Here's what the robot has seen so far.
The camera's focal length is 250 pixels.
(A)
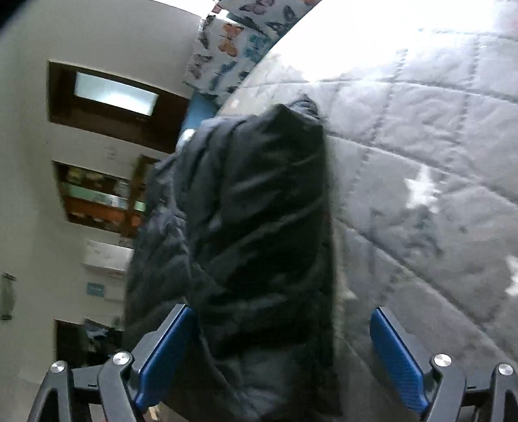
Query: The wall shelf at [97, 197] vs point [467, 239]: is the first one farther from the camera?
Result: Yes
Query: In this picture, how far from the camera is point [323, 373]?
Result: 11.4 cm
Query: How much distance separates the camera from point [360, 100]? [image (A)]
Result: 15.8 cm
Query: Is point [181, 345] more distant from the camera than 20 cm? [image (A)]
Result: No
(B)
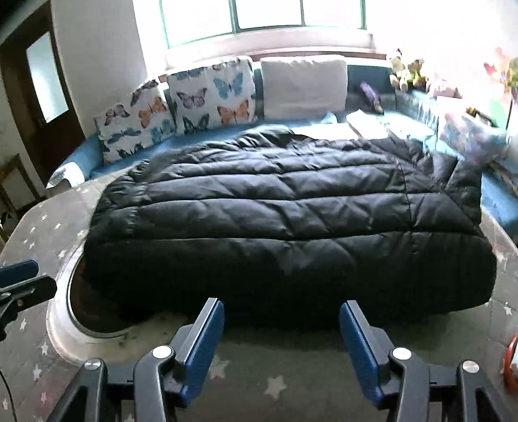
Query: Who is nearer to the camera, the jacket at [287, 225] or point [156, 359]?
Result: Point [156, 359]
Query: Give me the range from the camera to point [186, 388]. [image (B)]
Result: 6.1 cm
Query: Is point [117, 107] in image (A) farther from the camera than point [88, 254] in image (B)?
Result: Yes
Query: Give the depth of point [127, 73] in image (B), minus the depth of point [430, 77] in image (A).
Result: 153.4 cm
